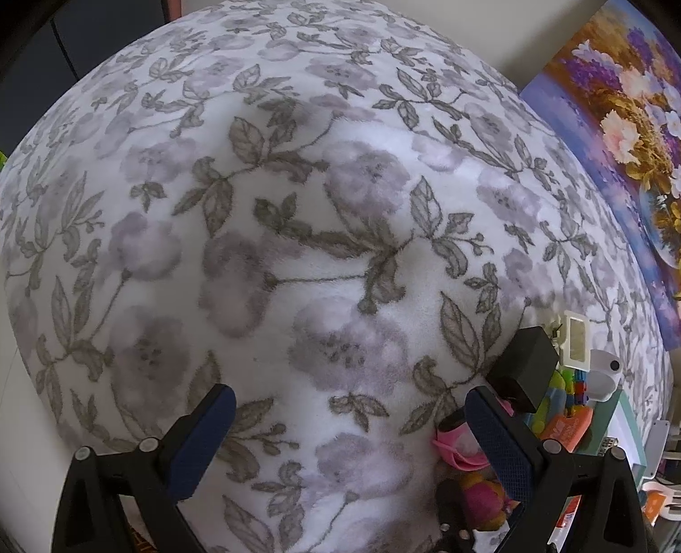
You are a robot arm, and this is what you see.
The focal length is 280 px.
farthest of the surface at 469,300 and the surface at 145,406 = surface at 469,300
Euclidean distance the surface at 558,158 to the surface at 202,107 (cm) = 41.4
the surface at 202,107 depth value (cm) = 18.8
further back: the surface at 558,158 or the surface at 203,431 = surface at 558,158
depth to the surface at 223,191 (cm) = 16.9
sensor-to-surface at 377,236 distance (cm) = 17.8
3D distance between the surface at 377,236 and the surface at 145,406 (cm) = 18.7
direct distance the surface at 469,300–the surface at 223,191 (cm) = 18.5
